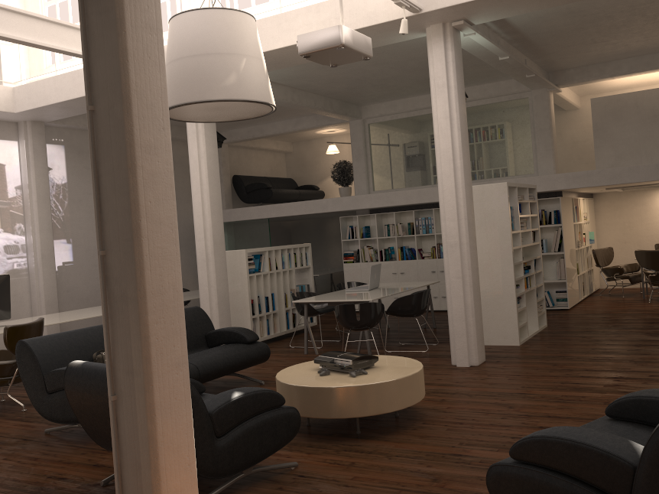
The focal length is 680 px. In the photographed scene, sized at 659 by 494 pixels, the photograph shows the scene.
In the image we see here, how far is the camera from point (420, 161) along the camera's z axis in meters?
17.1

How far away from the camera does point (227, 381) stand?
1018 cm

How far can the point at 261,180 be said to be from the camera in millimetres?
21386

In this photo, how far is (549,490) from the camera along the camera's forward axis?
154 inches

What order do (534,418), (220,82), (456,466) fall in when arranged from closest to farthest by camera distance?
(456,466)
(534,418)
(220,82)

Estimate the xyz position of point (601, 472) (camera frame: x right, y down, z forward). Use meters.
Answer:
(1.48, 1.22, 3.70)

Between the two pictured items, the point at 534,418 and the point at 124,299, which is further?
the point at 534,418

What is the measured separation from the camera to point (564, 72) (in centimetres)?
1503

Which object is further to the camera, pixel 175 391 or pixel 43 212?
pixel 43 212

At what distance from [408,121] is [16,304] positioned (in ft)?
33.0

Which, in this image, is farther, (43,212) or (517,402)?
(43,212)

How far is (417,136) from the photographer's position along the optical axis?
17.1 m

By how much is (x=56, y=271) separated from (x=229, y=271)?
4.82 m

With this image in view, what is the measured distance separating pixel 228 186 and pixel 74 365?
1464 centimetres

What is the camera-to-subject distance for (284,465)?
6020 millimetres

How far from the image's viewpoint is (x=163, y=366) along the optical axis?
4442mm

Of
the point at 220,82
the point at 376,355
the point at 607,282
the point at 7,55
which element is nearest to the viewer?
the point at 220,82

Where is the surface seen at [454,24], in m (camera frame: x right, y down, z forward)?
(1.80, -3.19, 9.66)

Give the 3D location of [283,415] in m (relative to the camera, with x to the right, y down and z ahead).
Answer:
(-0.40, 1.46, 5.93)

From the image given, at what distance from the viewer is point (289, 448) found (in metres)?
6.71

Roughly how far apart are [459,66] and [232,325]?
21.3ft

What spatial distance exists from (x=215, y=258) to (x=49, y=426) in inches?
181

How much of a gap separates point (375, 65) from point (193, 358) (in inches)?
285
